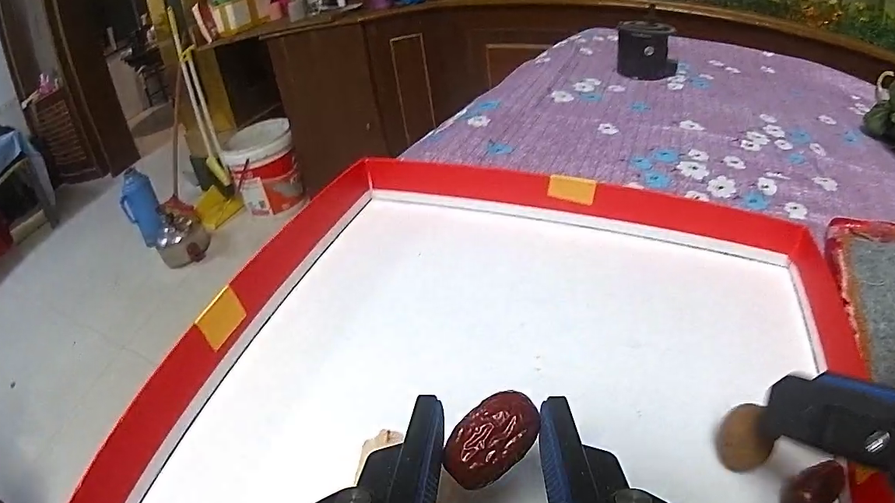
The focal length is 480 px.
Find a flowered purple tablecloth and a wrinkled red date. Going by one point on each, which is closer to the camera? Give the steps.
Flowered purple tablecloth: at (650, 126), depth ≈ 38.4 cm
Wrinkled red date: at (491, 438), depth ≈ 11.4 cm
Comparison: 11.4 < 38.4
Closer to the camera: wrinkled red date
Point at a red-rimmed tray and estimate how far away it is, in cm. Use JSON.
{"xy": [689, 215], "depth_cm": 23.9}
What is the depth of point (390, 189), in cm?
28.3
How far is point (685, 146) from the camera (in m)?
0.35
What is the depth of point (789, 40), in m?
0.99
